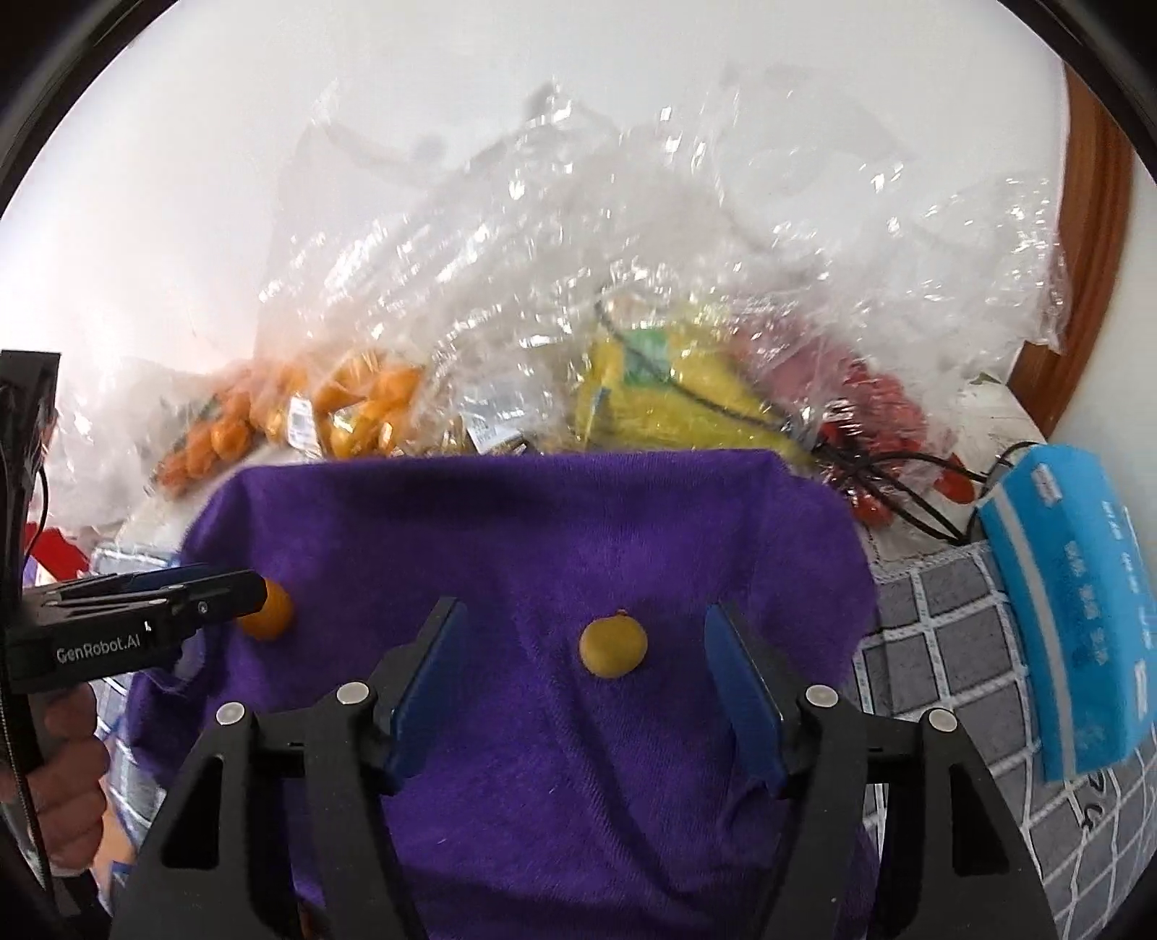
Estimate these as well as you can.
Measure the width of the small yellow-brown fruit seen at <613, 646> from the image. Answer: 1.1 in
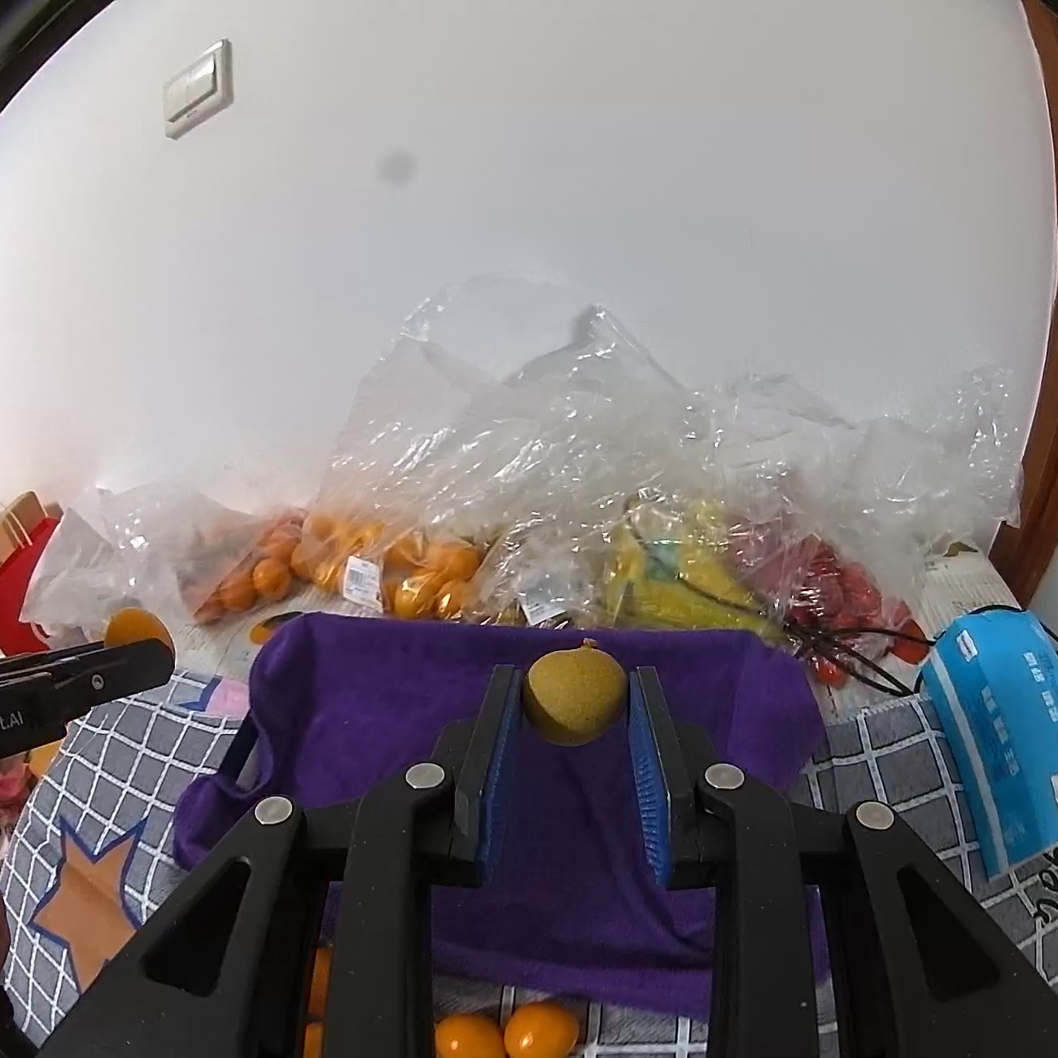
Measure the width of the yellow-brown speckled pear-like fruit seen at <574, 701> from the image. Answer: 1.0 in
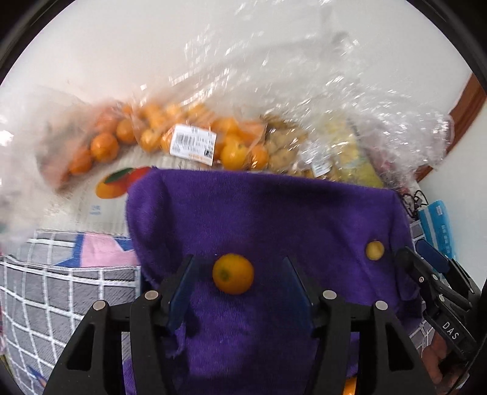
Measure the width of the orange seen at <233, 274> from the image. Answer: 1.4 in
